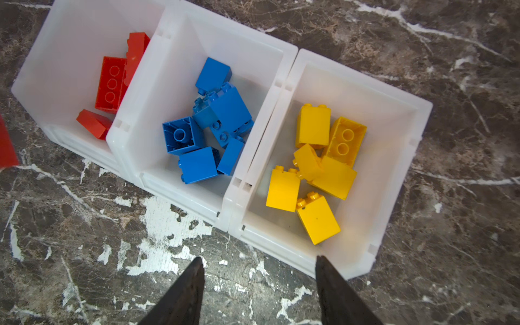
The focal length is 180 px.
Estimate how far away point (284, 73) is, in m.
0.160
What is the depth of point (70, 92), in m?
0.213
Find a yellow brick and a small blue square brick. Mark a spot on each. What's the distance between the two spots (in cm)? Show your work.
Yellow brick: pixel (313, 209), depth ≈ 19.4 cm
Small blue square brick: pixel (199, 161), depth ≈ 20.5 cm
Gap in the image plane ≈ 13.3 cm
Depth gap = 20.5 − 19.4 = 1.1 cm
Straight-line distance = √(gap in the image plane² + depth gap²) = √(13.3² + 1.1²) = 13.3 cm
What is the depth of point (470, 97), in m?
0.225
